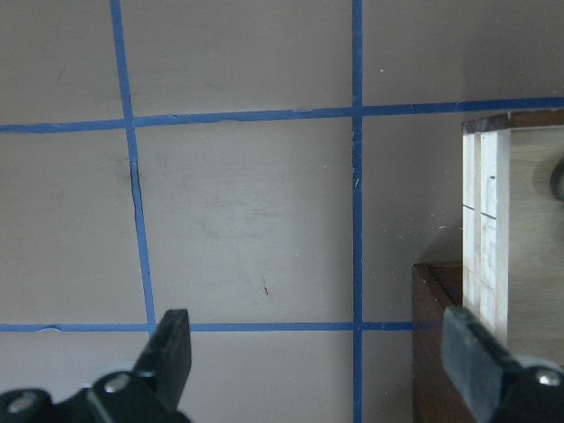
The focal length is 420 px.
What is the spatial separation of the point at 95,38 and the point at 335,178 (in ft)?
0.92

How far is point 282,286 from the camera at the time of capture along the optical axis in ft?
1.53

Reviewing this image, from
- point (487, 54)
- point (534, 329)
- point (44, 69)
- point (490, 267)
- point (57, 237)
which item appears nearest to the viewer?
point (490, 267)

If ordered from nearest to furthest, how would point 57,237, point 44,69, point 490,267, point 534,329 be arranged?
point 490,267
point 534,329
point 44,69
point 57,237

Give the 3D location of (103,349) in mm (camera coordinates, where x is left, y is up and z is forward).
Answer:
(210, -162, 500)

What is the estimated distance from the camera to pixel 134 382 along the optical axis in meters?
0.10

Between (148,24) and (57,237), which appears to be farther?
(57,237)

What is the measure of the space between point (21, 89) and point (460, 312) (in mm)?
479

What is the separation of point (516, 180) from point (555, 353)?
0.14 m

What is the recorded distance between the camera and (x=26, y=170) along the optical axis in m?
0.46

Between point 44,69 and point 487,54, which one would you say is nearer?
point 487,54

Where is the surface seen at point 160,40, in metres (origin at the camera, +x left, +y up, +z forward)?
(0.121, 0.171, 0.423)

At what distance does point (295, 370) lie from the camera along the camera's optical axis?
0.49 meters

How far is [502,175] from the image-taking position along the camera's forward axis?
262 mm

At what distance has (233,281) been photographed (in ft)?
1.54

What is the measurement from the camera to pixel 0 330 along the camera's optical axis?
505 millimetres

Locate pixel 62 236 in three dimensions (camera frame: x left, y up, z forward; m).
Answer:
(0.245, -0.028, 0.474)

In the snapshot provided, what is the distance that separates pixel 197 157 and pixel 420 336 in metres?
0.29

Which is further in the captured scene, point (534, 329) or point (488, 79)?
point (488, 79)

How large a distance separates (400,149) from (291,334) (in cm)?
23.5

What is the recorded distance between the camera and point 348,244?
45.2 centimetres

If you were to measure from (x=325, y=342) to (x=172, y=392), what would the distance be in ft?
1.24

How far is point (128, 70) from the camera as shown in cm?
43.1
